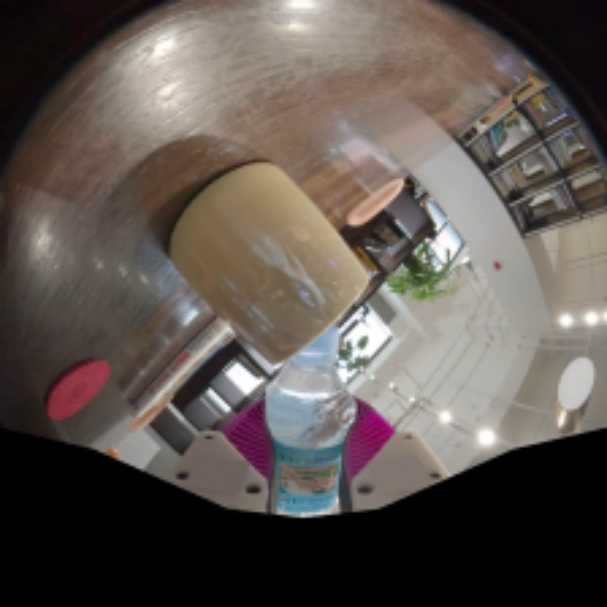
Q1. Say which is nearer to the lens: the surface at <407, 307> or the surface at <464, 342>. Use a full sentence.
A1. Of the surface at <407, 307> and the surface at <464, 342>, nearest the camera position is the surface at <464, 342>.

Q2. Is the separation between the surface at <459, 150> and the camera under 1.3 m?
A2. No

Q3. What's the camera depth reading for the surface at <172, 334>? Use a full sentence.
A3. Measured from the camera, the surface at <172, 334> is 0.27 m away.

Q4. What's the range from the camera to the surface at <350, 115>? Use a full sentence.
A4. The distance from the camera to the surface at <350, 115> comes out to 0.13 m.

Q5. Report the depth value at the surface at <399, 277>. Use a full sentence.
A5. The estimated depth of the surface at <399, 277> from the camera is 2.01 m.

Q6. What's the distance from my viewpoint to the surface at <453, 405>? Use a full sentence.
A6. The range from the camera to the surface at <453, 405> is 3.52 m.

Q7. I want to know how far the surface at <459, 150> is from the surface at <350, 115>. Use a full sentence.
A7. The real-world distance between the surface at <459, 150> and the surface at <350, 115> is approximately 2.74 m.

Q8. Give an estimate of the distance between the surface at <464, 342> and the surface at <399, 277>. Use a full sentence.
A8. The surface at <464, 342> and the surface at <399, 277> sit about 4.03 m from each other.

